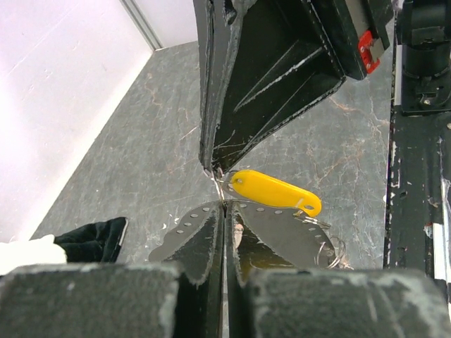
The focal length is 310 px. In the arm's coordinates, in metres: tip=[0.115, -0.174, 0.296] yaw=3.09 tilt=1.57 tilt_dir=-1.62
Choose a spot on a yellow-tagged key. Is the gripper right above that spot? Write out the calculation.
Yellow-tagged key: pixel (258, 186)
Spot straight below the gripper: (327, 328)
Gap right in the image ≈ 0.014 m (measured parallel to the ground, though from here the point appears left of the landing spot)
Gap up in the image ≈ 0.017 m
Image right, in the arm's axes = (cos(yaw), sin(yaw)) = (cos(3.09), sin(3.09)) = (-0.999, 0.052)
Image up, in the arm's axes = (-sin(yaw), cos(yaw)) = (-0.052, -0.999)
Move = gap right × image right + gap up × image up = 0.014 × (-0.999, 0.052) + 0.017 × (-0.052, -0.999) = (-0.015, -0.016) m
New position = tip + move = (0.115, -0.174) + (-0.015, -0.016) = (0.100, -0.190) m
Distance to move = √((-0.015)² + (-0.016)²) = 0.022 m
Lined up (within 0.02 m)? 0.022 ≥ 0.02, so no
